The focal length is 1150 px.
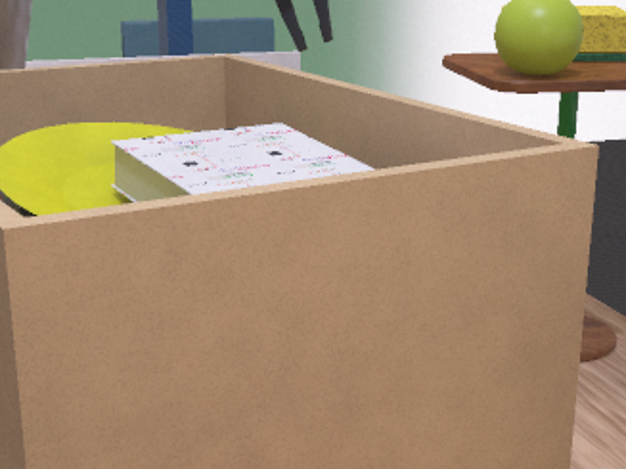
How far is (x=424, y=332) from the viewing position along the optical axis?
1.792 feet

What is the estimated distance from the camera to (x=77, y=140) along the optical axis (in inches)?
29.34

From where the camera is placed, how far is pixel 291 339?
507mm

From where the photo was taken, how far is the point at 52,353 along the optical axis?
0.449m

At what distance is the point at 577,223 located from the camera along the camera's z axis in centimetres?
58.2

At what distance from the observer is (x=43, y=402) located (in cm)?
45.2
